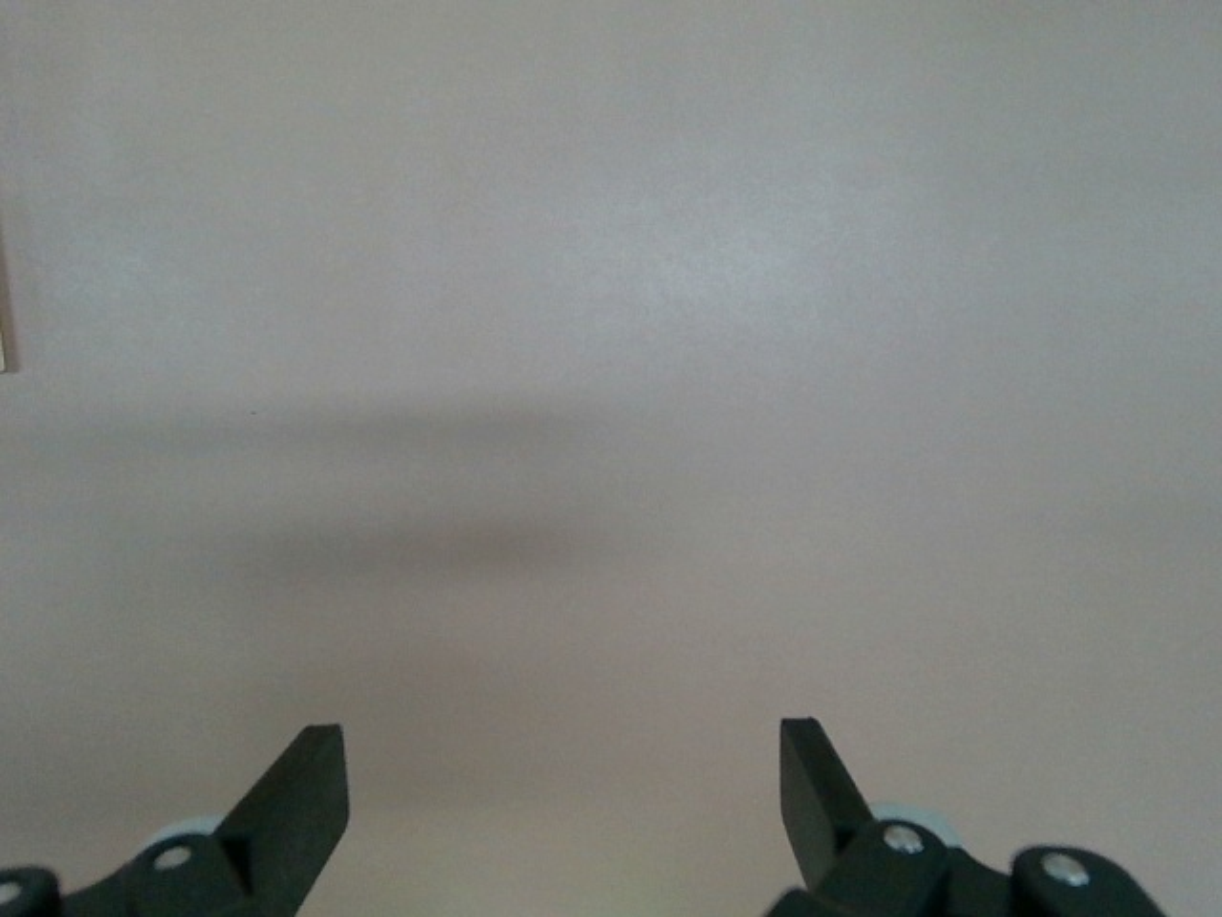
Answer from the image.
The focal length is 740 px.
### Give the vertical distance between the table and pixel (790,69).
Approx. 0.0 cm

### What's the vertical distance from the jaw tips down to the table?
Approx. 43.0 cm

